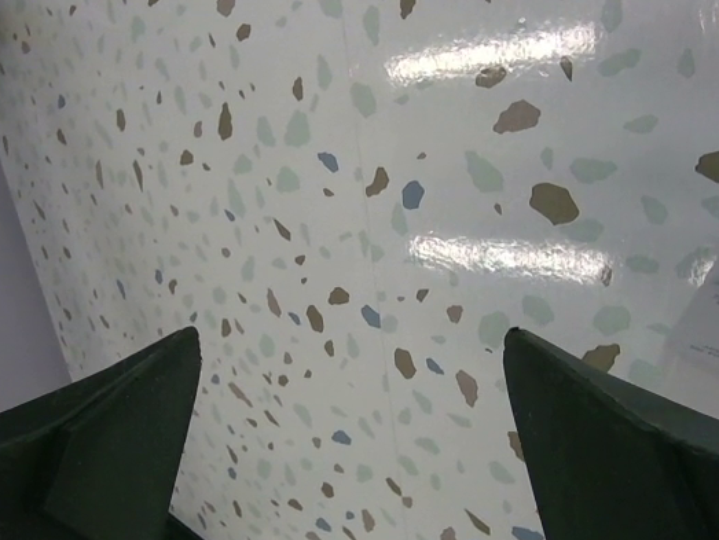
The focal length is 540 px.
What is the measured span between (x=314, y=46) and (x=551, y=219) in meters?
0.150

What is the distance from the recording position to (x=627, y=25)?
18.5cm

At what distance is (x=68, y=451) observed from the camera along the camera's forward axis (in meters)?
0.080

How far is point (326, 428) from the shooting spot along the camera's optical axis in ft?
1.246

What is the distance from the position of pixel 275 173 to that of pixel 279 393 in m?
0.169

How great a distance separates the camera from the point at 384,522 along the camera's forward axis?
0.370 metres

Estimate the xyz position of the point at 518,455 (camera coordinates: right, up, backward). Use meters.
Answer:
(0.081, -0.095, -0.275)

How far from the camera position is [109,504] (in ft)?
0.308

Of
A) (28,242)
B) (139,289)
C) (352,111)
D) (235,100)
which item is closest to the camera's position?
(352,111)

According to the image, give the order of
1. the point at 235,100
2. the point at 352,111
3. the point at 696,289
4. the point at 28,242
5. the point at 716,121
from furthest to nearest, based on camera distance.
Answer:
the point at 28,242
the point at 235,100
the point at 352,111
the point at 696,289
the point at 716,121

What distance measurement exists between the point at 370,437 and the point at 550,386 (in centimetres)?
25.4

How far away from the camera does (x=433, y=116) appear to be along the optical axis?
0.246m

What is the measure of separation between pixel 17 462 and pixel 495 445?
0.254 metres

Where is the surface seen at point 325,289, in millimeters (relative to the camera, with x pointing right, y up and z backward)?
(-21, -12, -333)

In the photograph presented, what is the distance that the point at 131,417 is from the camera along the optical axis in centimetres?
10.3

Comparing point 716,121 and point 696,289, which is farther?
point 696,289

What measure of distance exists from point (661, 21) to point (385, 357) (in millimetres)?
211

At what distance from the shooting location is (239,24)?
310 millimetres

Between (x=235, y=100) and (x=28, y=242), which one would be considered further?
(x=28, y=242)

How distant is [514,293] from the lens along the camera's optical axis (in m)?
0.248

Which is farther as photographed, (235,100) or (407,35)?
(235,100)

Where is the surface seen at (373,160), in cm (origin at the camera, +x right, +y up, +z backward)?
(0.7, 5.6, -27.7)

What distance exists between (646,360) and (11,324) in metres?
0.791
